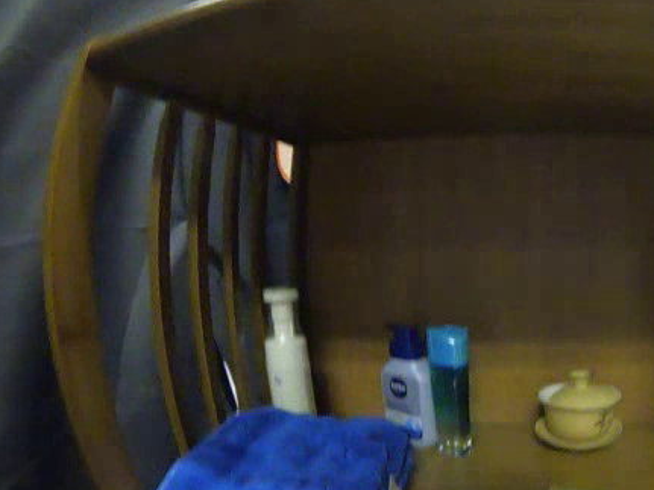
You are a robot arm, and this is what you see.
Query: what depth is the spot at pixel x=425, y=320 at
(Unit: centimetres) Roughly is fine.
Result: Approx. 56 cm
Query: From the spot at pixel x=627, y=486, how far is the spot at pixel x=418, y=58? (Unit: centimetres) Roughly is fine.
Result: Approx. 42 cm
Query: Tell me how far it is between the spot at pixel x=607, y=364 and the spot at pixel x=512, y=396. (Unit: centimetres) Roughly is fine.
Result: Approx. 12 cm
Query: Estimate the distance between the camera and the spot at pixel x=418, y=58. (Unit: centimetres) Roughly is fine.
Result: Approx. 32 cm
